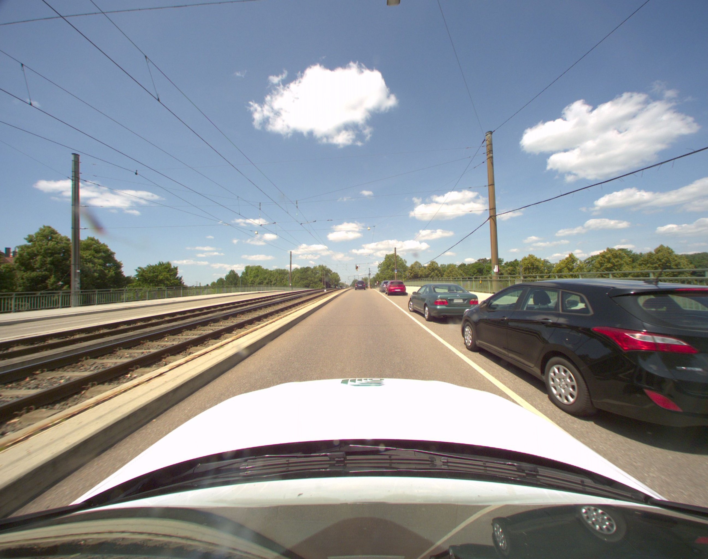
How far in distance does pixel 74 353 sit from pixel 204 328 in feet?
9.73

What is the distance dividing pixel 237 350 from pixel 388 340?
11.4 feet

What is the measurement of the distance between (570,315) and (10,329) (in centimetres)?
1750

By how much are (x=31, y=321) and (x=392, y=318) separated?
689 inches

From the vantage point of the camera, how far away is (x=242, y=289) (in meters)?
45.8

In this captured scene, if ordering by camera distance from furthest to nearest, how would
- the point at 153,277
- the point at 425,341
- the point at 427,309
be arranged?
1. the point at 153,277
2. the point at 427,309
3. the point at 425,341

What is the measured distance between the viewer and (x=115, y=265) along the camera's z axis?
59.7 m

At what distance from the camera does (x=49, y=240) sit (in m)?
38.6

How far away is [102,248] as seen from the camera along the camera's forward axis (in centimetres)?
5759

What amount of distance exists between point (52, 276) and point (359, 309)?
48.9 metres

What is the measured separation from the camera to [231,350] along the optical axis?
16.2 ft

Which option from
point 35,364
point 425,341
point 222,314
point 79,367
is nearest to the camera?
point 35,364

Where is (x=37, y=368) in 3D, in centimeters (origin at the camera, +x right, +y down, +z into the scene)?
(-518, 144, 426)

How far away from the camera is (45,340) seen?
6882mm

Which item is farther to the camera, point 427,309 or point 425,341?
point 427,309

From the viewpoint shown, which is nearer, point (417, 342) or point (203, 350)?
point (203, 350)

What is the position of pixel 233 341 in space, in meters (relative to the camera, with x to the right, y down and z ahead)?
(-2.75, 1.37, 5.79)

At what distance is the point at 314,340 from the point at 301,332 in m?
1.12

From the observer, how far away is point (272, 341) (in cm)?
658

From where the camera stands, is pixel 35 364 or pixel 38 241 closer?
pixel 35 364

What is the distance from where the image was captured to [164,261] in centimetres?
5843

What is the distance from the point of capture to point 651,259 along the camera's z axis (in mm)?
65155

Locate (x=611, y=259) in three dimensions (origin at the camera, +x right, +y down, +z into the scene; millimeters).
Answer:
(65872, -4679, 69212)
